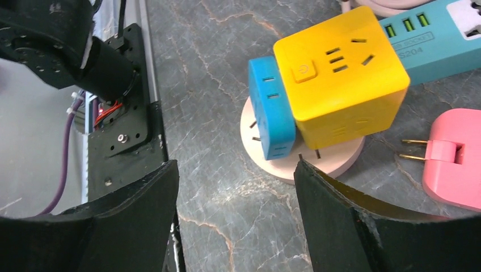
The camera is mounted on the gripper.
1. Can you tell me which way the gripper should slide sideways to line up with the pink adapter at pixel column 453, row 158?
right
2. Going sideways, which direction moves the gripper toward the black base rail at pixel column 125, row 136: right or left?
left
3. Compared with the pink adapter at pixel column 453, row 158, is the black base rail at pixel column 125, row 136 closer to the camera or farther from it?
farther
